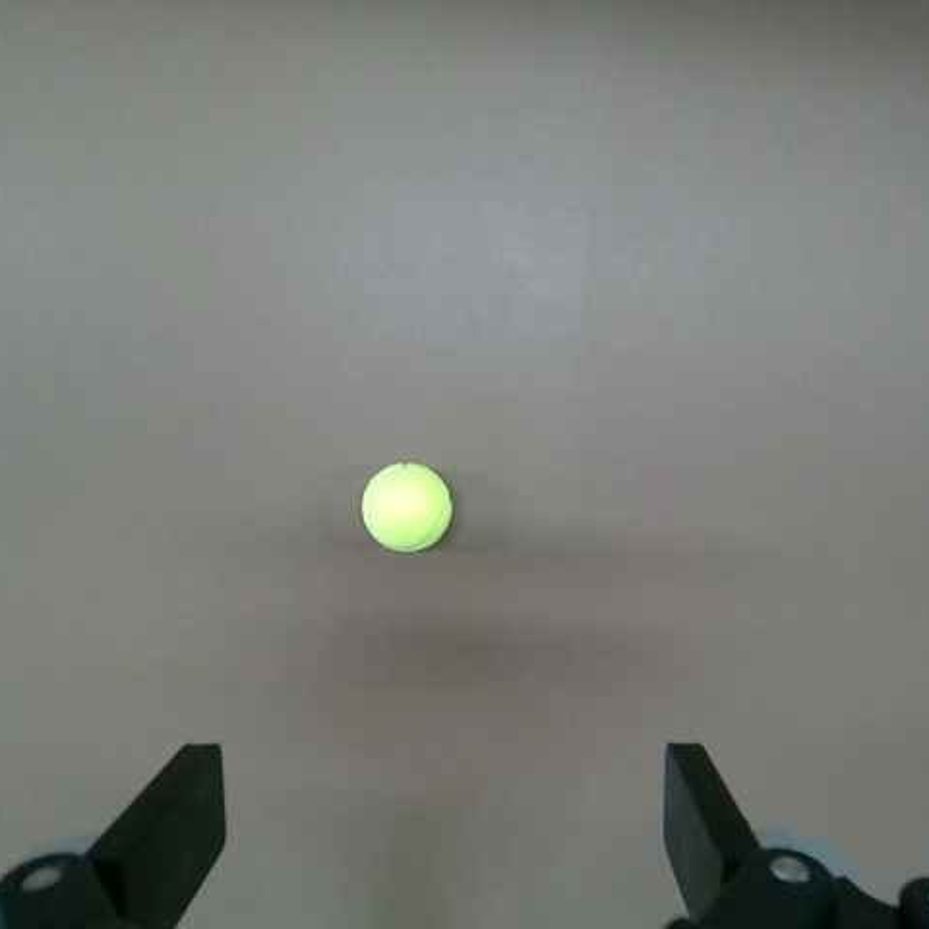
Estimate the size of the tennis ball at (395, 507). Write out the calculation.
True size: about 6.4 cm
Endpoints: (362, 507), (451, 507)
Size in pixels = 451 - 362 = 89 px
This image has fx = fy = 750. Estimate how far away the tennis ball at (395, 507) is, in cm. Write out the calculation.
Distance from the camera = focal length * true size / size in pixels = 750 * 6.4 / 89 = 53.9 cm
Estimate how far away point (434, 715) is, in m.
0.605
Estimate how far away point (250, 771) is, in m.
0.616
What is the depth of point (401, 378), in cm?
57.3
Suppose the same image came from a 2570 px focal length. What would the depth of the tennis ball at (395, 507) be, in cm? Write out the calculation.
Distance from the camera = focal length * true size / size in pixels = 2570 * 6.4 / 89 = 184.8 cm
